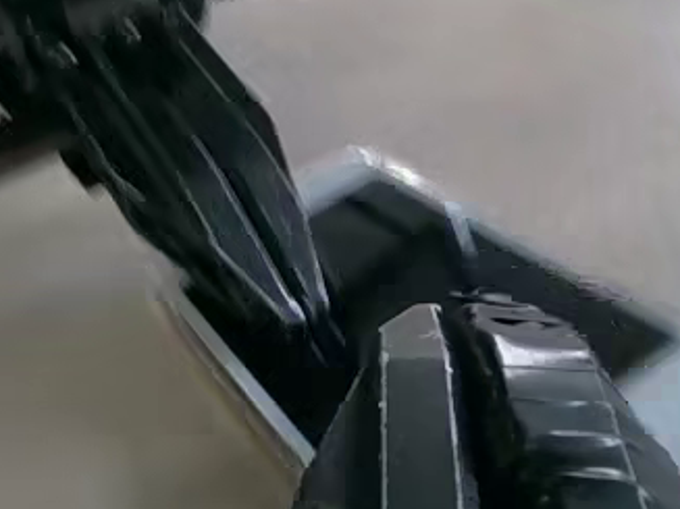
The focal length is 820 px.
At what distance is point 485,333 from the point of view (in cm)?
7.8

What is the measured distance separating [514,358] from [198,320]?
9.5 centimetres

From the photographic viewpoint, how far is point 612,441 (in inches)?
2.56

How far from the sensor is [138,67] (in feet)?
0.507

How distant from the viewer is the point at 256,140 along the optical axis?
148 mm

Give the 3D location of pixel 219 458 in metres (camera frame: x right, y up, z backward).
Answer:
(-0.021, -0.035, -0.141)

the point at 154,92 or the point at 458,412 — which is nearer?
the point at 458,412

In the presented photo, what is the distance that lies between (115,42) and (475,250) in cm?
7.9

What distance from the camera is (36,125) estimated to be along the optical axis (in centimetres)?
17.6

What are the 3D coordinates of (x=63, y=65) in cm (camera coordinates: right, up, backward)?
(-5.2, 3.6, -15.6)

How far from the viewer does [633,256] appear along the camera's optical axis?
0.156 metres

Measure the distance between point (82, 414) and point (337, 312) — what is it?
0.059m

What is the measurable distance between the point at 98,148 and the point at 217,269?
0.121 ft

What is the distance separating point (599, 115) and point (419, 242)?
7.2 centimetres

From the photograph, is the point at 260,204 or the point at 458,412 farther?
the point at 260,204

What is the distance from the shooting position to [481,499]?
2.58 inches

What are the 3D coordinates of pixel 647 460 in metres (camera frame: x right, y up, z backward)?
(0.024, -0.016, -0.064)

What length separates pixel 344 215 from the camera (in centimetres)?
17.4

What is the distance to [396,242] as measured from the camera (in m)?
0.161

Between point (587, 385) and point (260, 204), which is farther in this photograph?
point (260, 204)

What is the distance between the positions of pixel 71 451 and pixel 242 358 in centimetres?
4.1
